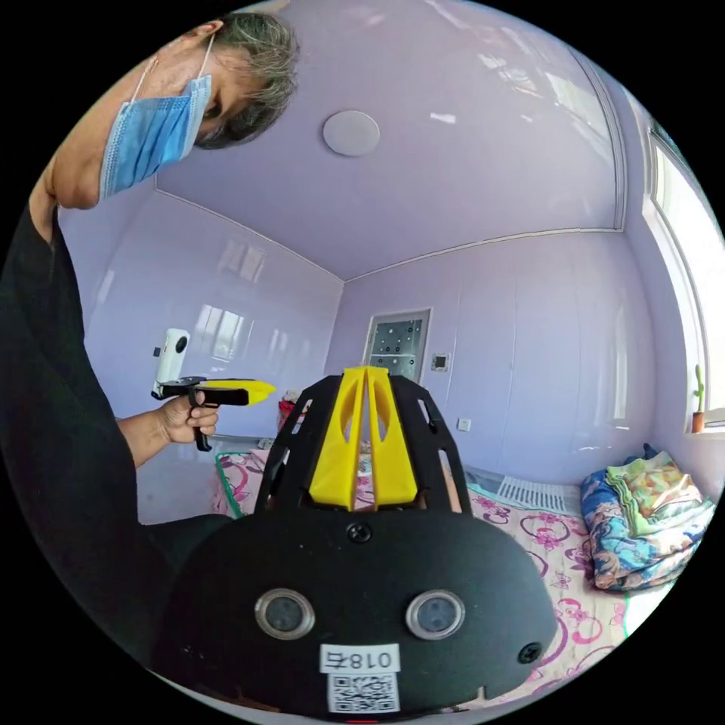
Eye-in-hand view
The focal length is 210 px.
point (310,485) vs point (316,360) nearer = Point (310,485)
depth of point (306,187) = 1.72 m
depth reading for point (245,371) = 2.67 m
camera-nearest of point (456,310) and point (285,340) = Point (456,310)
point (464,239) observed depth = 1.97 m
point (306,187) ↔ point (316,360) distance = 2.44 m
3D dist point (464,239) to point (456,310) = 0.87 m
